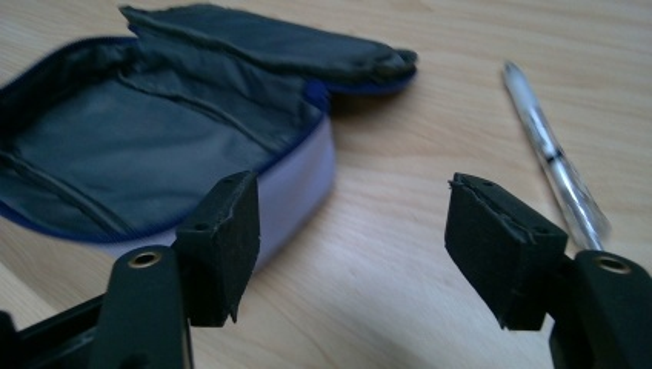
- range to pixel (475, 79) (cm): 23.2
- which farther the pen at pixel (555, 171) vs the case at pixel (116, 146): case
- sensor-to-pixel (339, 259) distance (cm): 15.8
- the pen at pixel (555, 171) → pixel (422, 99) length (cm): 9.1
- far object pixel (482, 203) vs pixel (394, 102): pixel (394, 102)
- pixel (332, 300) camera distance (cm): 14.6
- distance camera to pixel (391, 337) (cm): 13.5
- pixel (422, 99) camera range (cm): 22.3
